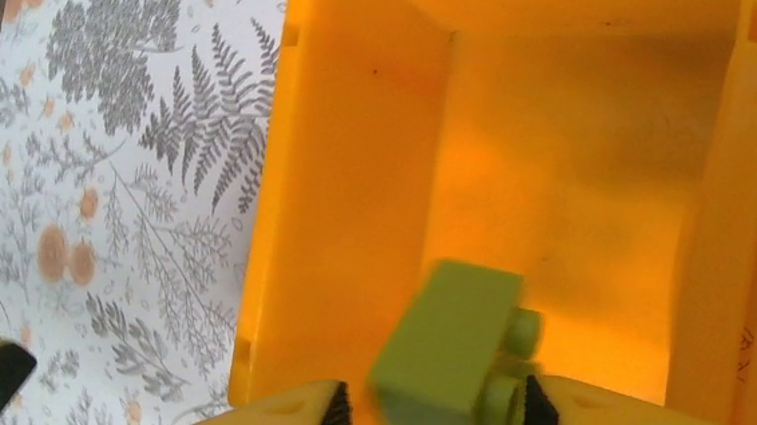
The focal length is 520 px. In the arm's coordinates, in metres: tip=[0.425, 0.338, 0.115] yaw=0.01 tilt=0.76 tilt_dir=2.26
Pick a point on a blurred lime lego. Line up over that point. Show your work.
Blurred lime lego: pixel (455, 350)
Going straight down, the gripper lands at: (438, 401)
Gap right in the picture ≈ 0.006 m
Gap up in the picture ≈ 0.010 m
Picture right, in the arm's axes = (cos(yaw), sin(yaw)) = (cos(0.01), sin(0.01)) = (1.000, 0.010)
Picture up, in the arm's axes = (-sin(yaw), cos(yaw)) = (-0.010, 1.000)
Move = gap right × picture right + gap up × picture up = 0.006 × (1.000, 0.010) + 0.010 × (-0.010, 1.000) = (0.006, 0.010) m
Goal = tip + move = (0.425, 0.338) + (0.006, 0.010) = (0.431, 0.348) m
Length of the move = √(0.006² + 0.010²) = 0.012 m
Lined up before moving (within 0.02 m)? 0.012 < 0.02, so yes
